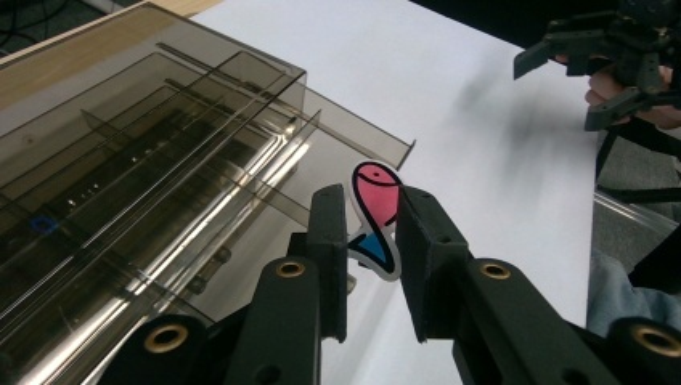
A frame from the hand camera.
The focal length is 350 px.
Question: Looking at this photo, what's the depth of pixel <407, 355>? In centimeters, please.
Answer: Maybe 23.5 cm.

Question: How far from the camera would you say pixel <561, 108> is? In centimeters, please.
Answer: Roughly 44.7 cm.

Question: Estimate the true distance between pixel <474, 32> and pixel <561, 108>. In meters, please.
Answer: It comes to 0.175 m.

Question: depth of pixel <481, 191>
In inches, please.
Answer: Maybe 13.3 in.

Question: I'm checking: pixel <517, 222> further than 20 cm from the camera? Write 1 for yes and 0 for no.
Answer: 1

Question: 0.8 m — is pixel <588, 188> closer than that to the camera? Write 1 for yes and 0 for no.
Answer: 1

